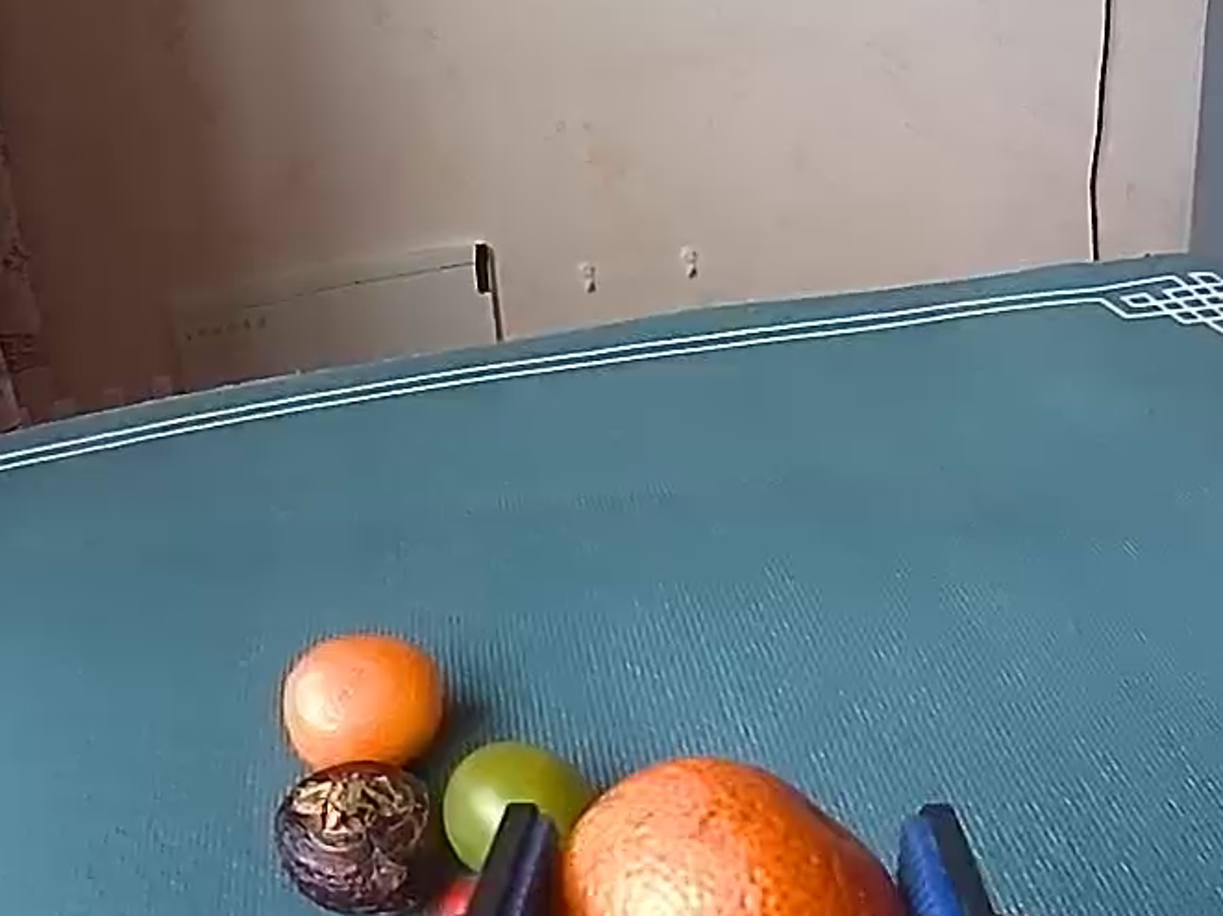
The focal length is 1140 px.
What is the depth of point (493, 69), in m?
1.283
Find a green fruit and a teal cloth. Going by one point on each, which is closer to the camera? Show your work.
Green fruit: at (502, 774), depth ≈ 24.7 cm
Teal cloth: at (1087, 556), depth ≈ 36.4 cm
Comparison: 24.7 < 36.4
Closer: green fruit
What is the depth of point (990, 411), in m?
0.450
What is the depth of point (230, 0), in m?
1.135
